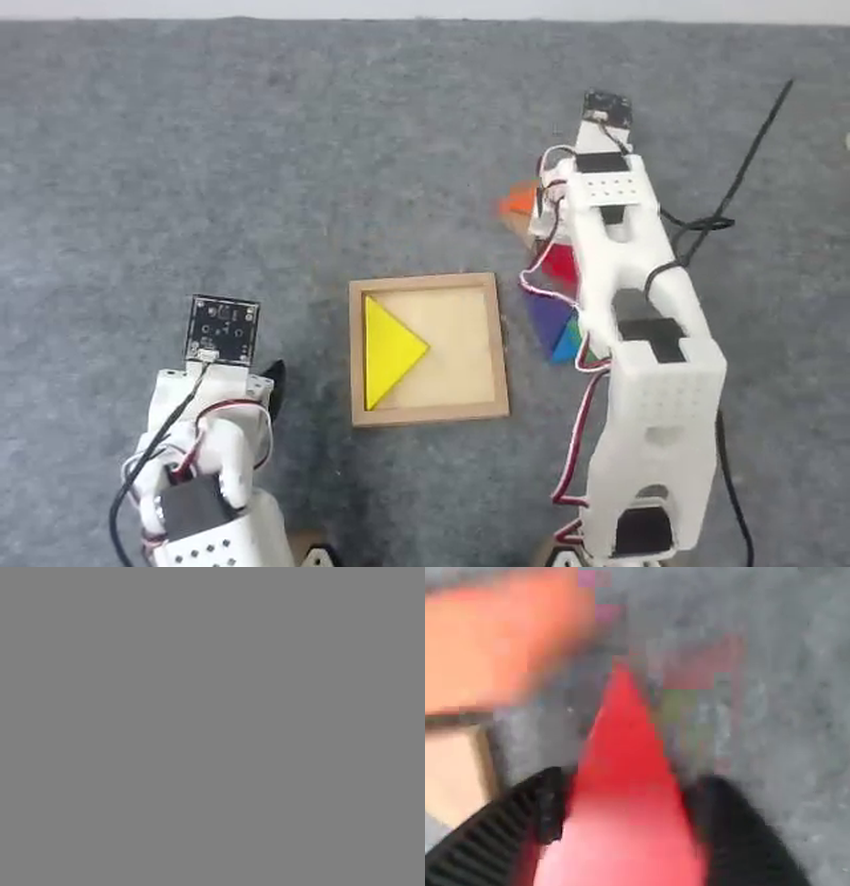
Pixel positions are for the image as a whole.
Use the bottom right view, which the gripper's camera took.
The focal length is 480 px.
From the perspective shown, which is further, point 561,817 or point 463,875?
point 561,817

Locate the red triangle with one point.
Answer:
(622, 846)

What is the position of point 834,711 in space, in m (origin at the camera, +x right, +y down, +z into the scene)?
(0.043, -0.004, 0.110)

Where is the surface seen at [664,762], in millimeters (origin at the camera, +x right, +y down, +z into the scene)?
(6, 8, 112)

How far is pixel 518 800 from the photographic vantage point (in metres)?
0.106

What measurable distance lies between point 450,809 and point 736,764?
0.222ft

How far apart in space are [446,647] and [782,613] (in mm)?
74

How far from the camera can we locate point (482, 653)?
10.8cm

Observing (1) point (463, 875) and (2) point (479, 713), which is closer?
(1) point (463, 875)

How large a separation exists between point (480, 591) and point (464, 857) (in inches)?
2.24

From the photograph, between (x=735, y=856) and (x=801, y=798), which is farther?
(x=801, y=798)

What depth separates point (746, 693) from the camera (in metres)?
0.110

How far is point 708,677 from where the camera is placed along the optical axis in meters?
0.109

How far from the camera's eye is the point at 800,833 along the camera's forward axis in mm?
120

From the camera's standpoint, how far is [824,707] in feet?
0.361

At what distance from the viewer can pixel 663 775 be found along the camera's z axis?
112 millimetres

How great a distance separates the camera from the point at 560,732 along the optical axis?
0.114 meters

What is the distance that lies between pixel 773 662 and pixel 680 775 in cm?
3.3
